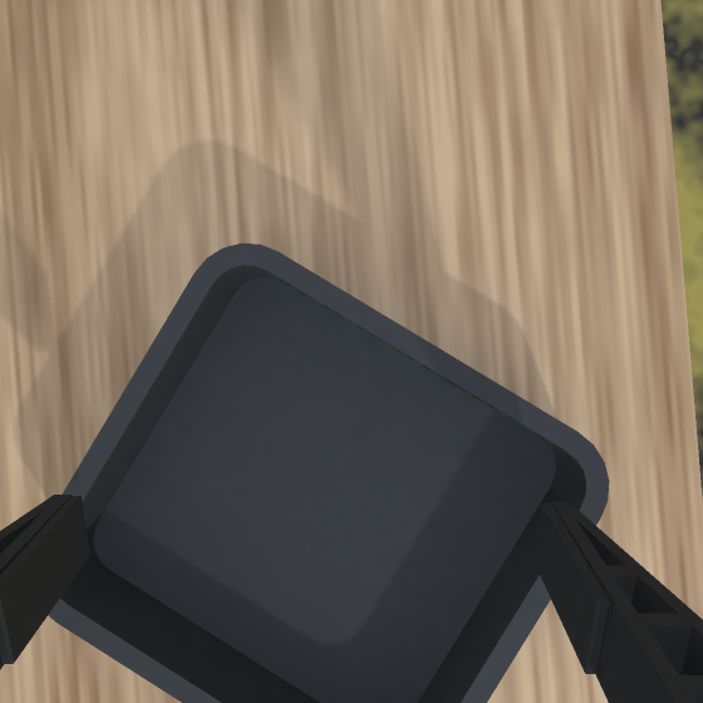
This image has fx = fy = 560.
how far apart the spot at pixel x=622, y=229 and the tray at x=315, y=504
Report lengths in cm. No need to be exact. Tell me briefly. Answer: Best guess: 12cm.
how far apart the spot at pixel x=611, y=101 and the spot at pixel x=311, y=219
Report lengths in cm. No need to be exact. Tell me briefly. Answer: Best guess: 10cm.
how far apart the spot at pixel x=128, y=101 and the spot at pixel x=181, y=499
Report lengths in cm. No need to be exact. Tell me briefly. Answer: Best guess: 12cm.
